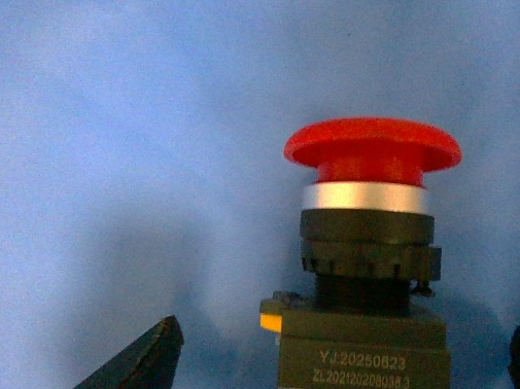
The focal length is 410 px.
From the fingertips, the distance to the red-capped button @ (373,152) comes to 4.4 cm.
